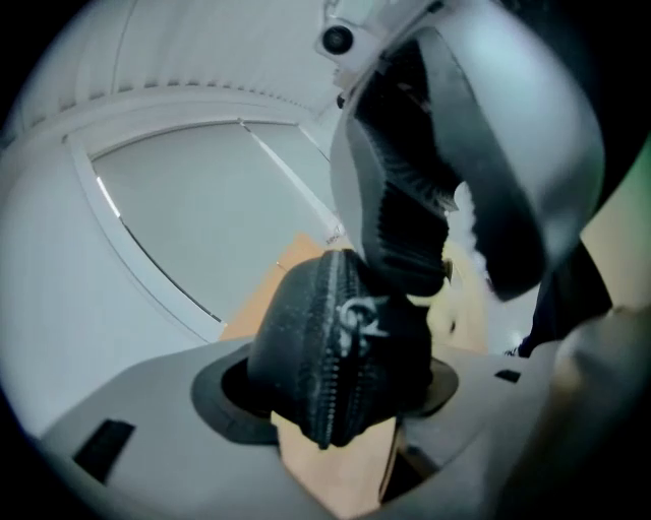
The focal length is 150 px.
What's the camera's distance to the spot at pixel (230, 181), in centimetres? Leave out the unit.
110.7
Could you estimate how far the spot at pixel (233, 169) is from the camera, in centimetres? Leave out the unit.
118.3
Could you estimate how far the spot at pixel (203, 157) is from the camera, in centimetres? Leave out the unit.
97.8
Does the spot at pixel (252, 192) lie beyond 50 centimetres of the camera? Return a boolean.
true
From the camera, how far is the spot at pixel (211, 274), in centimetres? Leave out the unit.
73.2
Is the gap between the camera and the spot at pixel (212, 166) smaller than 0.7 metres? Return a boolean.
false
